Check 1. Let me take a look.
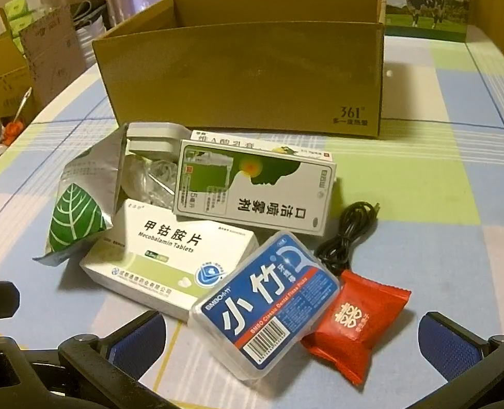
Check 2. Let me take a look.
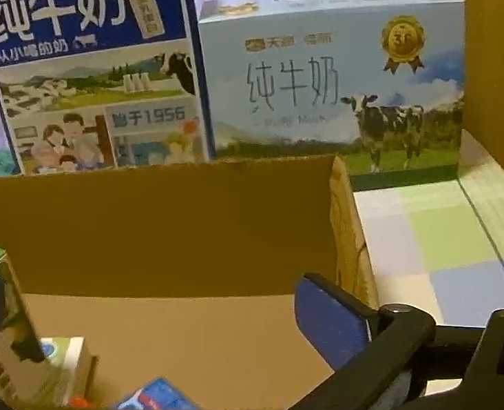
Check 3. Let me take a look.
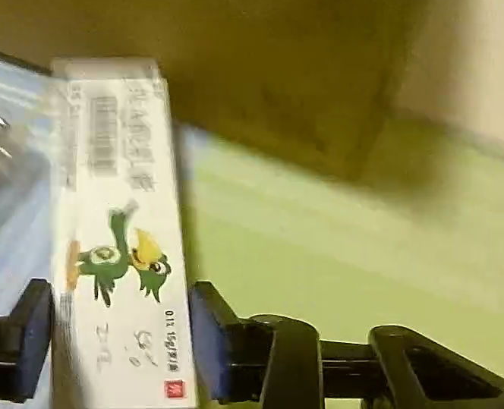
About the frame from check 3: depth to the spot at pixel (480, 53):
278 millimetres.
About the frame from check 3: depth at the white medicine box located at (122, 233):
149 millimetres.
